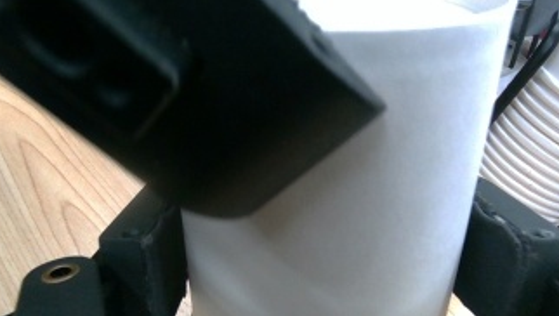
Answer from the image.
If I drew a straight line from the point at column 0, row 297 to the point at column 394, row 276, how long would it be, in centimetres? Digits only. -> 15.6
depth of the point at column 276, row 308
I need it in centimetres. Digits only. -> 6.2
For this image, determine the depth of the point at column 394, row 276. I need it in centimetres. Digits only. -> 6.0
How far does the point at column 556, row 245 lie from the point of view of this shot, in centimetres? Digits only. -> 6.3
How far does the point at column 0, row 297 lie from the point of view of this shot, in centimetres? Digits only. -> 14.4
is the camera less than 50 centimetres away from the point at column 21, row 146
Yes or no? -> Yes.
